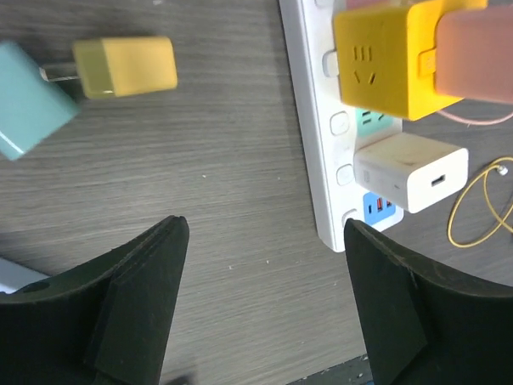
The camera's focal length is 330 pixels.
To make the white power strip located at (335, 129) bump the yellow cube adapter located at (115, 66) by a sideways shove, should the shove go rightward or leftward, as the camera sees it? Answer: Leftward.
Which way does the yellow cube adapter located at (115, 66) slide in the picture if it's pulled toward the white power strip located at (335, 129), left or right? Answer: Right.
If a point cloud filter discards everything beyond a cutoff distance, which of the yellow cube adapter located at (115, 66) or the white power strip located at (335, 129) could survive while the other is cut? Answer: The yellow cube adapter.
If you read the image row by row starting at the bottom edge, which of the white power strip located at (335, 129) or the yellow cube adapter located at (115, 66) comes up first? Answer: The white power strip.
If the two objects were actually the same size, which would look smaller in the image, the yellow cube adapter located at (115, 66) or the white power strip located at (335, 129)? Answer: The white power strip.
